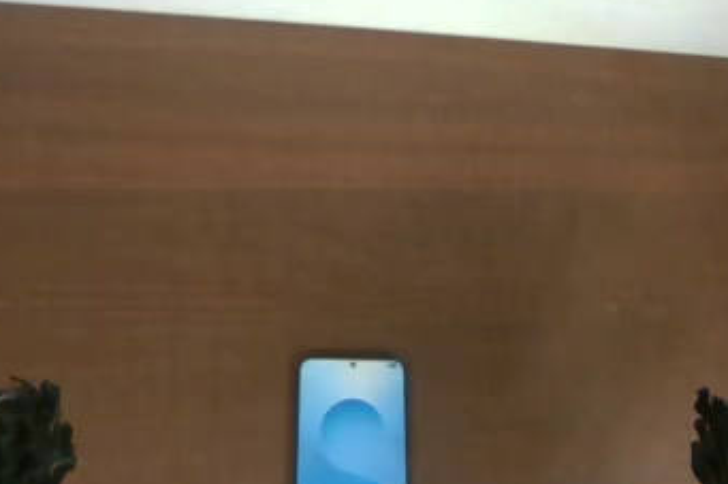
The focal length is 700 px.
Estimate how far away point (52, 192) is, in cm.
47.5
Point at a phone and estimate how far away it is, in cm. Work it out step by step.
Location: (349, 421)
Edge pixels: (297, 462), (406, 462)
Size in pixels = 406 - 297 = 109 px
Actual size ≈ 7.2 cm
Distance = focal length · actual size / size in pixels = 700 · 7.2 / 109 = 46.2 cm
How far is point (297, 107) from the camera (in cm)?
55.4
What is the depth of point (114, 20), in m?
0.539
